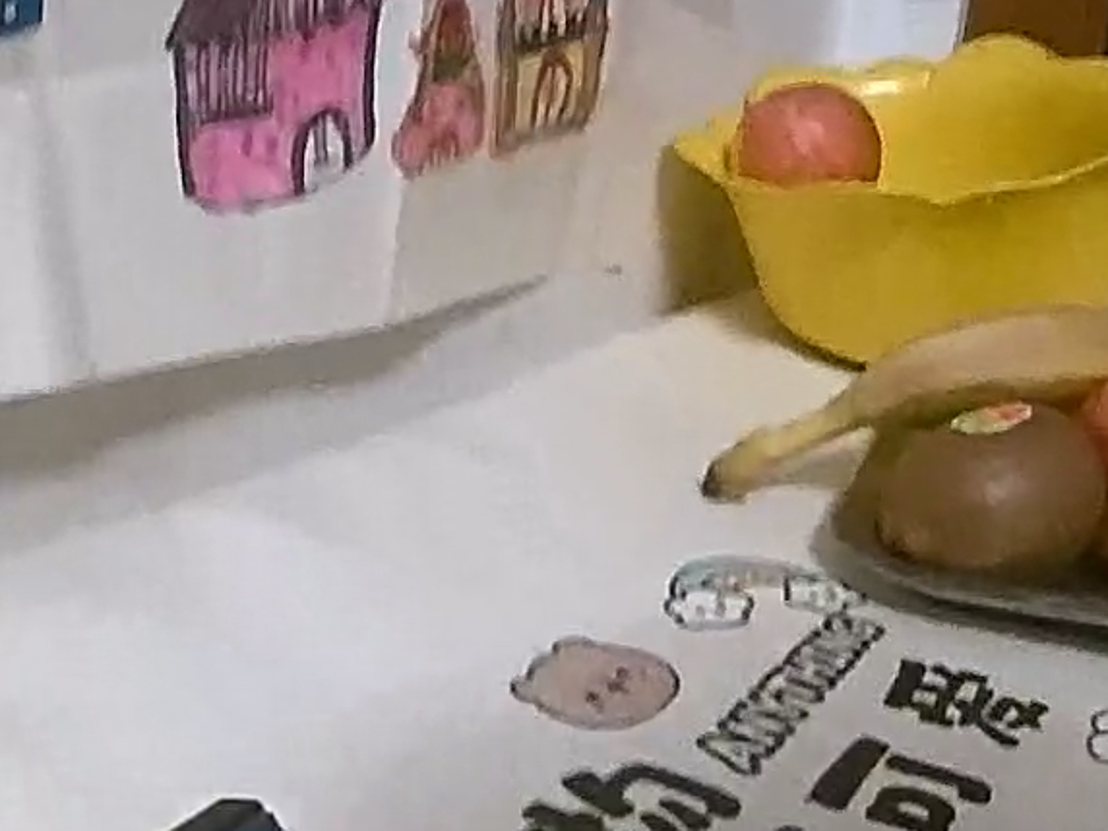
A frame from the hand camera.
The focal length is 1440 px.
[request] Would the brown kiwi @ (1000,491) sit on the right once the photo is rotated through 180 degrees?
[reply] no
[request] Pushed sideways the long way to the frame's border, which border does the yellow scalloped bowl @ (1010,192) hit, left or right?
[reply] left
